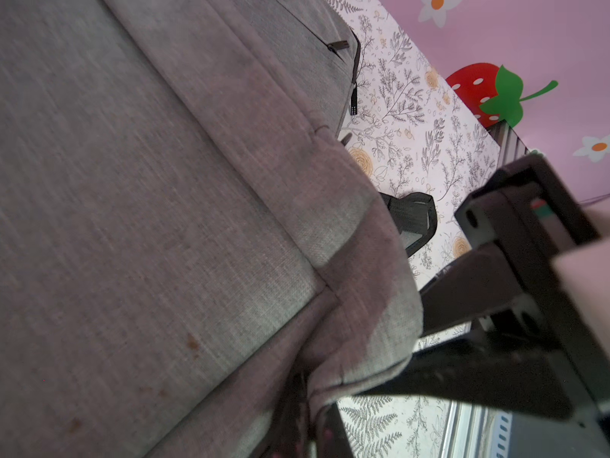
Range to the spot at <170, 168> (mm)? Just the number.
92
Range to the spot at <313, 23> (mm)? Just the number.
266
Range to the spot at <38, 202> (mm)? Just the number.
81
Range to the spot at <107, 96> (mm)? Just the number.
93
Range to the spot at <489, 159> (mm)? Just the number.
427
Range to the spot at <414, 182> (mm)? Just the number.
337
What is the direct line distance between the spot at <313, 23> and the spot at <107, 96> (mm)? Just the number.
245
